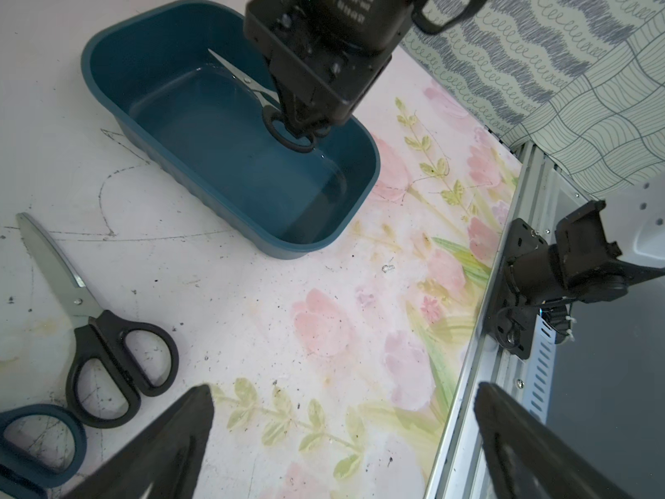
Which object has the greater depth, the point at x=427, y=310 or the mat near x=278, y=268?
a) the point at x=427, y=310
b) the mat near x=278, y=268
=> a)
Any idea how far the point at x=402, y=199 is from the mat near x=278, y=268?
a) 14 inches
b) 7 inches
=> b)
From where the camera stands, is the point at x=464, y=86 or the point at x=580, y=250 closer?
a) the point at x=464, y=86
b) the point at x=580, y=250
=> b)
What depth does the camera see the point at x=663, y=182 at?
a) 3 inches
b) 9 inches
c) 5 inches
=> b)
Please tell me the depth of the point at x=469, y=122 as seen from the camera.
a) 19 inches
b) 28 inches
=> a)
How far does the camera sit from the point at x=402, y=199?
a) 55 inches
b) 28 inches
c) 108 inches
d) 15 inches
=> d)
